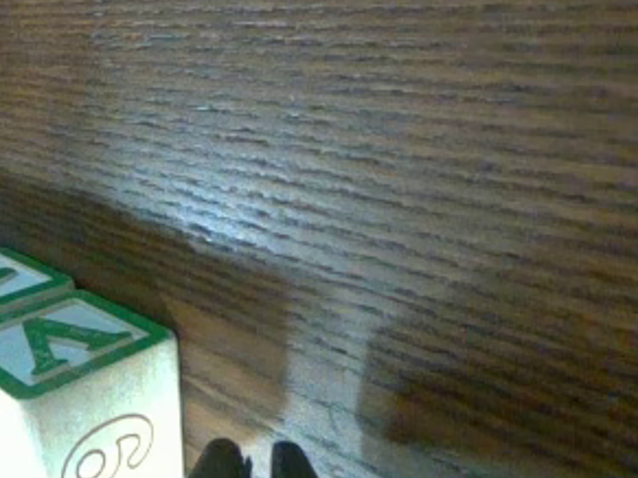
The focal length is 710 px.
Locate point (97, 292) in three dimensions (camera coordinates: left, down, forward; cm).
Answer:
(4.2, 1.0, 13.2)

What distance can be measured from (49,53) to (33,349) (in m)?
0.053

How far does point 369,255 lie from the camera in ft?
0.295

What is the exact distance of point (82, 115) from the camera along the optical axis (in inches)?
4.76

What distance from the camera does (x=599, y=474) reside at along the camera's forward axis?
78 mm

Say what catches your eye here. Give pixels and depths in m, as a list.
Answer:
- green-topped end cube (84, 415): 0.105 m

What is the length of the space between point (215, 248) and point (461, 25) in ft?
0.166

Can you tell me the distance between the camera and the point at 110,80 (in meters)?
0.113

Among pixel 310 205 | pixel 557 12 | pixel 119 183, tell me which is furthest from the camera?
pixel 119 183

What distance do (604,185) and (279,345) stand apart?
0.051 metres

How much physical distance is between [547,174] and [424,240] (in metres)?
0.017

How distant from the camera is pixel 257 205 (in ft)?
0.326

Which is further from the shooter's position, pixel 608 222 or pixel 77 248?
pixel 77 248

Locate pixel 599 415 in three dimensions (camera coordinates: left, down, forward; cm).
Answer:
(-2.9, 1.8, 7.7)

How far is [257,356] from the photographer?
0.108 m

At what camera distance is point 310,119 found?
0.090 meters

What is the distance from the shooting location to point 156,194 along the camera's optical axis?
11.3cm

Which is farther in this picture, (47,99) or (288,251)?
(47,99)
